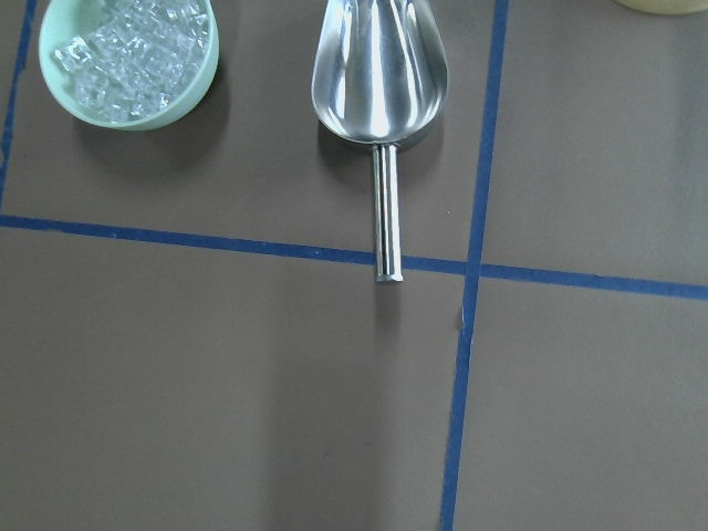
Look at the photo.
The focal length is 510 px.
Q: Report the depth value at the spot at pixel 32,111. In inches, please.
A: 17.2
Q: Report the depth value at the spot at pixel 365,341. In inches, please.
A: 15.2
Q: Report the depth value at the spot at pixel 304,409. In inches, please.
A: 15.3
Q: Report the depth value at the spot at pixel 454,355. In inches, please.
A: 14.9
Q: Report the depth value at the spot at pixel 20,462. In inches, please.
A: 16.3
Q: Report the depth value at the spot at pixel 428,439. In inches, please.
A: 14.8
